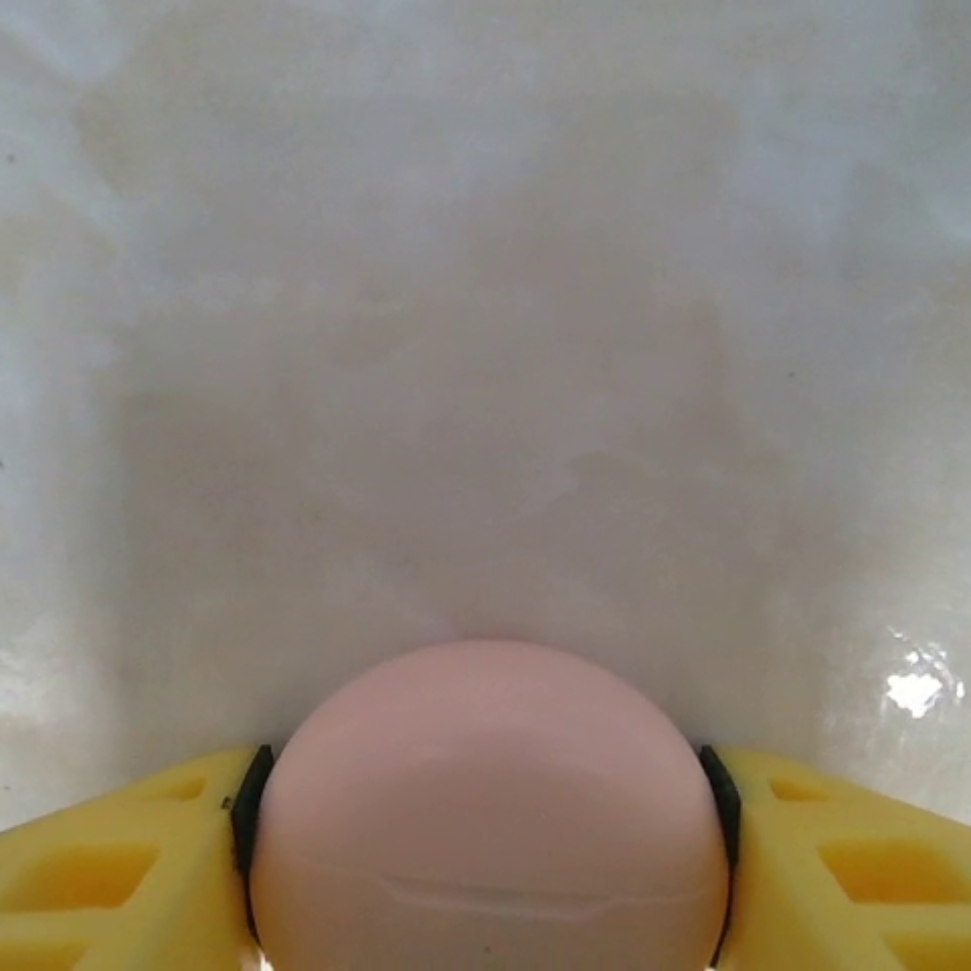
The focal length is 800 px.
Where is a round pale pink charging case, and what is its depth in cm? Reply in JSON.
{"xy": [490, 804], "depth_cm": 7.2}
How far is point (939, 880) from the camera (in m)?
0.064
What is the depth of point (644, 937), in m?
0.074
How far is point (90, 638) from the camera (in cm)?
9.0
